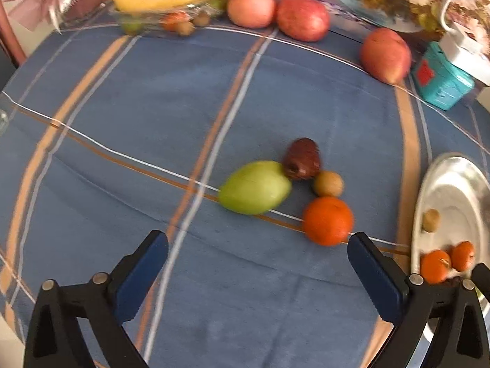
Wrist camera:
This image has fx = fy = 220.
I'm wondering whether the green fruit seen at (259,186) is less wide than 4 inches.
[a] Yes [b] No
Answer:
a
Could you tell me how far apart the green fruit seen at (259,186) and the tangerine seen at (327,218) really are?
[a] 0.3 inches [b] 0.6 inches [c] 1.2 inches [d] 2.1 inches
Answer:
d
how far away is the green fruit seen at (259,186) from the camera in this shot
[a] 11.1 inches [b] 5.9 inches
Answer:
b
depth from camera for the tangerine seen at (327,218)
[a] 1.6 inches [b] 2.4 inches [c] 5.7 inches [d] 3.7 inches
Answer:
c
